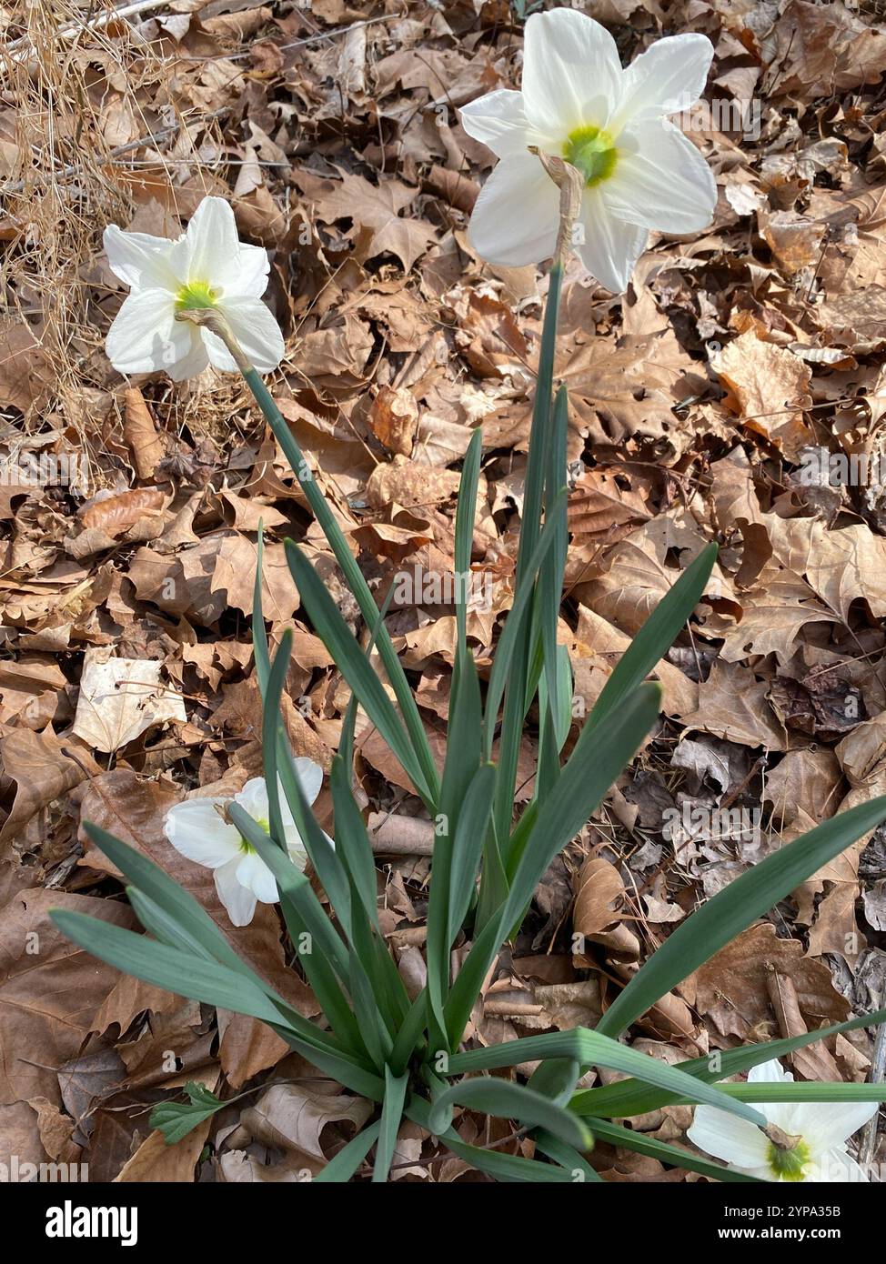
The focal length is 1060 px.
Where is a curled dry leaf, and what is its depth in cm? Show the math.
Location: (123, 700)
Edge pixels: (77, 706), (179, 694)
Size in the image = √((179 - 77)² + (706 - 694)²) = 103 px
Real size ≈ 5.7 cm
Distance from the camera = focal length · real size / size in the image = 1060 · 5.7 / 103 = 58.7 cm
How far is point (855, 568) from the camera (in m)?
0.622
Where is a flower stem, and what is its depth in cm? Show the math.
Location: (331, 536)
Edge pixels: (210, 308), (434, 809)
Size in the image = √((434 - 210)² + (809 - 308)²) = 549 px
Real size ≈ 20.2 cm
Distance from the camera = focal length · real size / size in the image = 1060 · 20.2 / 549 = 39.0 cm
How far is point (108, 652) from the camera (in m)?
0.612
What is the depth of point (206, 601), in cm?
63.1
